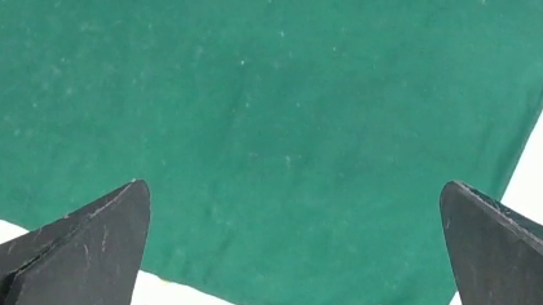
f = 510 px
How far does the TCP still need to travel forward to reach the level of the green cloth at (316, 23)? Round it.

Approximately 17 cm.

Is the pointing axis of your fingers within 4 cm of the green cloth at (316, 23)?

no

